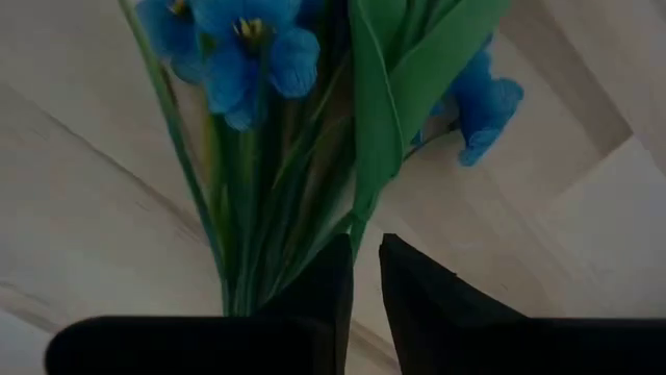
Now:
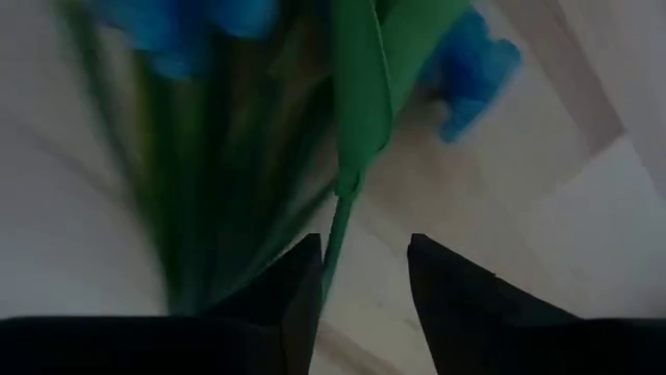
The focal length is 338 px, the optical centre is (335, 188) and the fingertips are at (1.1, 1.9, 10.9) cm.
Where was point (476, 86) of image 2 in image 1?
[487, 119]
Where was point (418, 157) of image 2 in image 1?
[440, 179]
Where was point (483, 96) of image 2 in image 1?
[495, 125]
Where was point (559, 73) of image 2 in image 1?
[566, 90]
